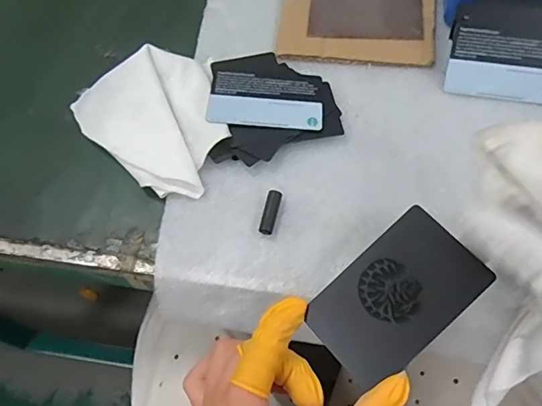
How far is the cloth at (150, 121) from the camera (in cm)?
35.0
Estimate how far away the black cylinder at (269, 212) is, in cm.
31.9
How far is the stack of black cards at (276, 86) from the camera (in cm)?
35.6
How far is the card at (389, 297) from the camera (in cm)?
23.6
